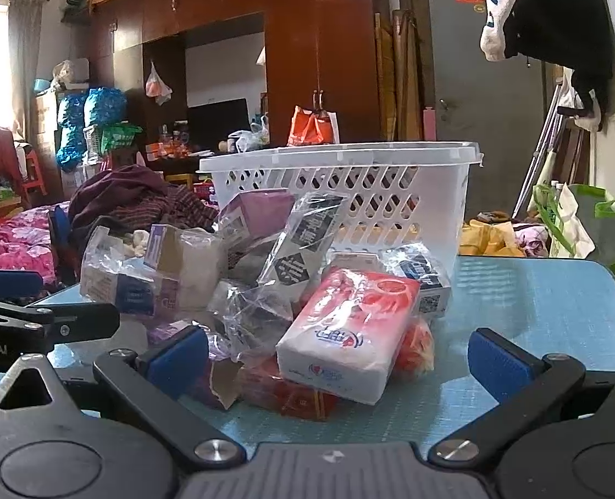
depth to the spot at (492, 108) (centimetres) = 244
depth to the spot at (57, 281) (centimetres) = 105
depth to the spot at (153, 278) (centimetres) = 26
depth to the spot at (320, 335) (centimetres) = 20
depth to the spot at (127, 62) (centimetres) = 308
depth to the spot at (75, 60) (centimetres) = 310
